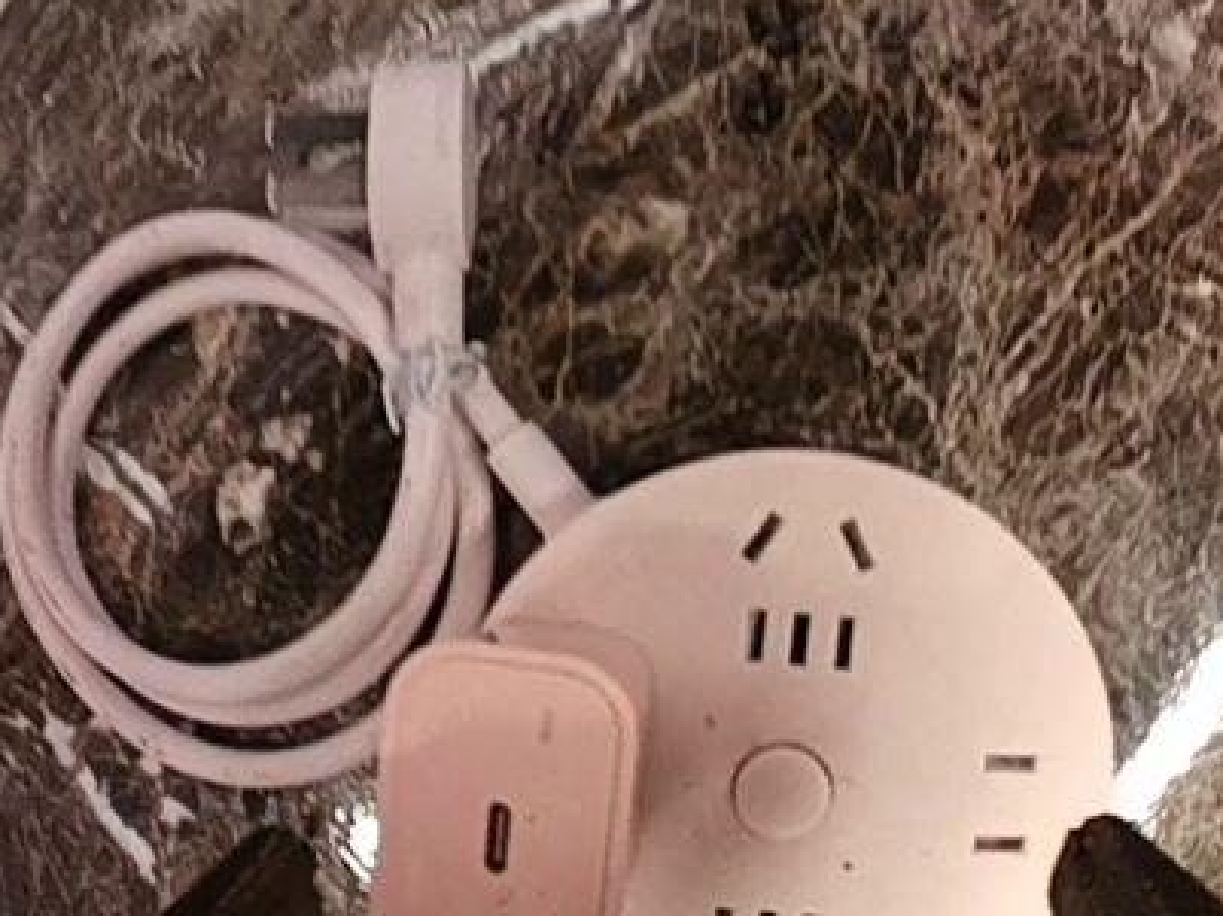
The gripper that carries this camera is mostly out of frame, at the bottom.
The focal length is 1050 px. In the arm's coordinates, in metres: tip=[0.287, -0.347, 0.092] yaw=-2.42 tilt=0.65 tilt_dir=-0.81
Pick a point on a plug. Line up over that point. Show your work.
Plug: pixel (509, 750)
Spot straight below the gripper: (713, 791)
Error right in the picture ≈ -0.020 m
Error up in the picture ≈ 0.014 m
Picture right, in the arm's axes = (cos(yaw), sin(yaw)) = (cos(-2.42), sin(-2.42)) = (-0.751, -0.661)
Picture up, in the arm's axes = (-sin(yaw), cos(yaw)) = (0.661, -0.751)
Move = error right * picture right + error up * picture up = -0.020 * (-0.751, -0.661) + 0.014 * (0.661, -0.751) = (0.024, 0.003) m
Target = tip + move = (0.287, -0.347) + (0.024, 0.003) = (0.311, -0.344) m
Length of the move = sqrt(0.024^2 + 0.003^2) = 0.024 m
Lined up already (within 0.02 m)? 0.024 >= 0.02, so no
